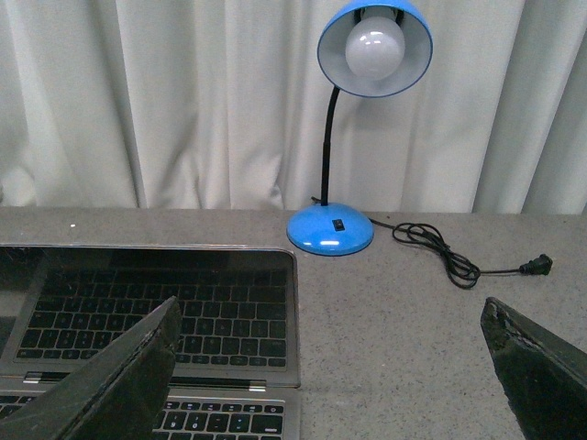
how far away is the blue desk lamp at pixel (374,49) from point (535,302)
Measure in inches.
14.5
If you stretched a string from point (174,150) straight to point (119,310), how long would it be (inches)?
16.4
The blue desk lamp at pixel (374,49) or point (562,193), farther from camera?
point (562,193)
So how far away from us is point (535,302) in this picture (inches)?
18.1
